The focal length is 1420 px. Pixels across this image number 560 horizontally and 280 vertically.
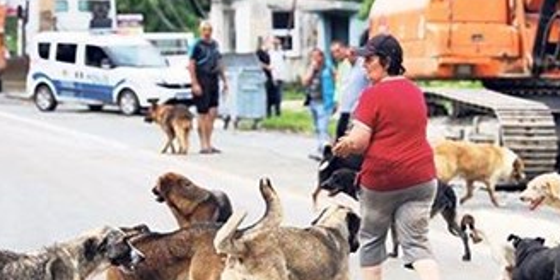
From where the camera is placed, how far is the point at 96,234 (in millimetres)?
8245

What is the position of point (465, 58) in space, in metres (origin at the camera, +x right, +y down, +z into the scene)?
(2.55, -1.12, 19.52)

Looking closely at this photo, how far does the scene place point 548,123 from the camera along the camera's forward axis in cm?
1775

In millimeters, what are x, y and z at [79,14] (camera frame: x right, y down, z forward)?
(-7615, -4767, 54909)

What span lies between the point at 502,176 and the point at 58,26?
130 ft

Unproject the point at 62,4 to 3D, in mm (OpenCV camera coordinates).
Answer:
(-8254, -5150, 54897)

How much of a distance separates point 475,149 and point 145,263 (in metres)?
7.94

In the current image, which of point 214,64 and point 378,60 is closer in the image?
point 378,60

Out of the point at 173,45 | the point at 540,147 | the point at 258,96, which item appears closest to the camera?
the point at 540,147

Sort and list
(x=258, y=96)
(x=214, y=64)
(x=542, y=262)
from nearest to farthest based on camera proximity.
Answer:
(x=542, y=262) → (x=214, y=64) → (x=258, y=96)

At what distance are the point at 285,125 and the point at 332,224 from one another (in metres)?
22.2

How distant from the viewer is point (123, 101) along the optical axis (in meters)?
37.7

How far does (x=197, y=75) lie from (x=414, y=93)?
14.3 metres

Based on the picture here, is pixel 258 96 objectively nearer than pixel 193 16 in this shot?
Yes

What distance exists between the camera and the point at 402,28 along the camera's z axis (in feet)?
68.9

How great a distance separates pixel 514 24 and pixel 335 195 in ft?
29.1

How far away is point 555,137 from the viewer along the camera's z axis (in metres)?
17.7

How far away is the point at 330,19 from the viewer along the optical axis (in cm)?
5317

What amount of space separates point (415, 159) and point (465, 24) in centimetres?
1047

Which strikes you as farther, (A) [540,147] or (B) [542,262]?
(A) [540,147]

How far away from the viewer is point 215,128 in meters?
31.5

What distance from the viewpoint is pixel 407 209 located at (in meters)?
9.50

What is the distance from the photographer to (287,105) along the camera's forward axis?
41516mm
